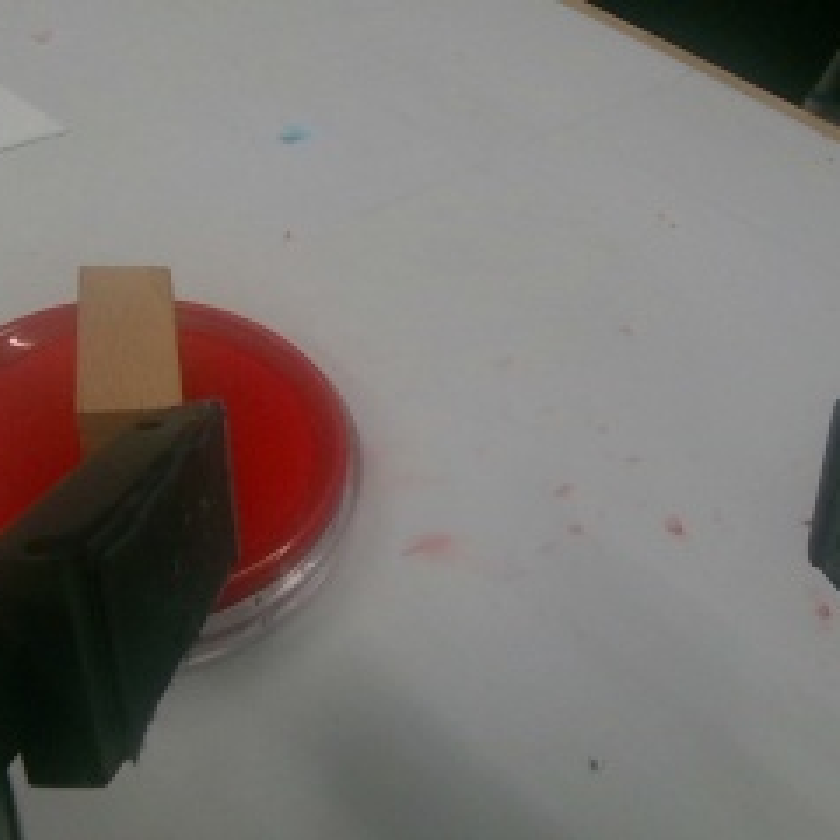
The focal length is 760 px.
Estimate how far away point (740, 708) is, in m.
0.15
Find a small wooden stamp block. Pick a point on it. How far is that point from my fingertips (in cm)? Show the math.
Where the fingertips would meet: at (524, 463), depth: about 11.2 cm
Small wooden stamp block: at (124, 341), depth: about 12.0 cm
Forward = object depth - fingertip depth = 12.0 - 11.2 = 0.8 cm
Right of the fingertips: about -6.3 cm
Down from the fingertips: about -1.9 cm
Distance = sqrt(forward^2 + right^2 + down^2) = sqrt(0.8^2 + (-6.3)^2 + (-1.9)^2) = 6.6 cm
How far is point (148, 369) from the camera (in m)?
0.12
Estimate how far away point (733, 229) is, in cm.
29.6
